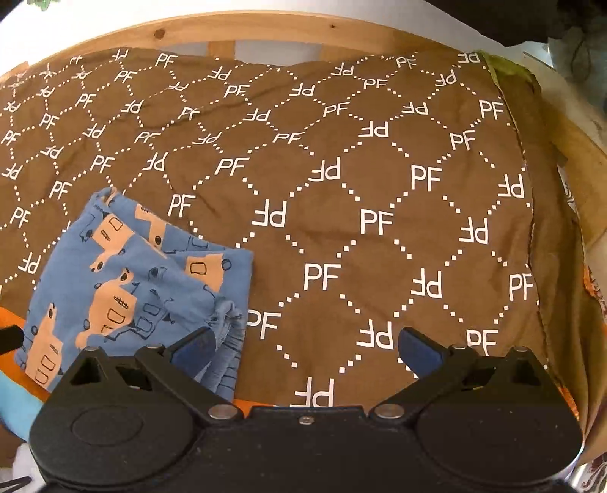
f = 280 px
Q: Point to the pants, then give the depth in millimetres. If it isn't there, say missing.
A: (125, 288), 200 millimetres
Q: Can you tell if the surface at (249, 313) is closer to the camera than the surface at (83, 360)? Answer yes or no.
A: No
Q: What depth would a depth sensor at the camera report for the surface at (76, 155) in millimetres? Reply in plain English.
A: Its depth is about 276 millimetres.
